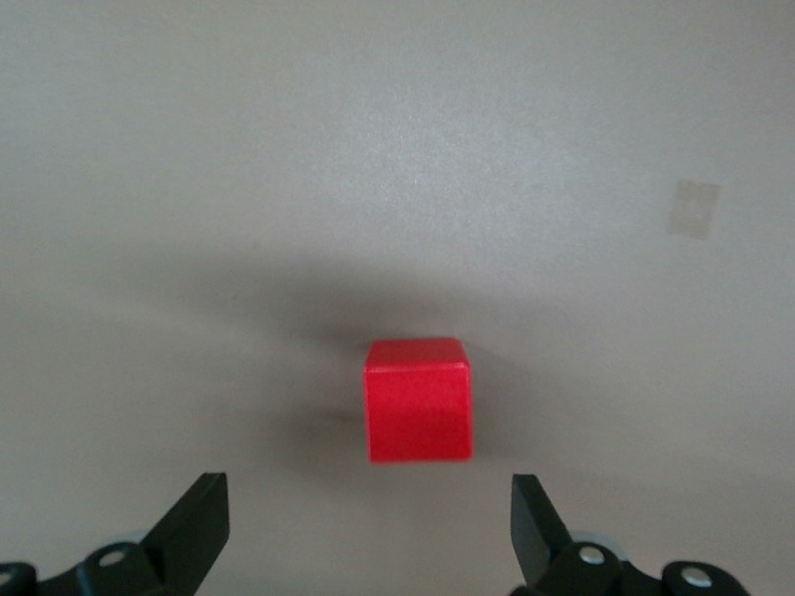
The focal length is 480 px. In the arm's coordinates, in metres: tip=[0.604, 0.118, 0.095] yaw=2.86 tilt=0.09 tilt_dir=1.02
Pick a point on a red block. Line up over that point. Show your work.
Red block: pixel (420, 400)
Going straight down, the gripper lands at: (381, 416)
Gap right in the image ≈ 0.018 m
Gap up in the image ≈ 0.008 m
Image right, in the arm's axes = (cos(yaw), sin(yaw)) = (cos(2.86), sin(2.86)) = (-0.961, 0.278)
Image up, in the arm's axes = (-sin(yaw), cos(yaw)) = (-0.278, -0.961)
Move = gap right × image right + gap up × image up = 0.018 × (-0.961, 0.278) + 0.008 × (-0.278, -0.961) = (-0.020, -0.003) m
Goal = tip + move = (0.604, 0.118) + (-0.020, -0.003) = (0.584, 0.115) m
Distance to move = √((-0.020)² + (-0.003)²) = 0.02022 m
Lined up before the move (within 0.02 m)? 0.02022 ≥ 0.02, so no
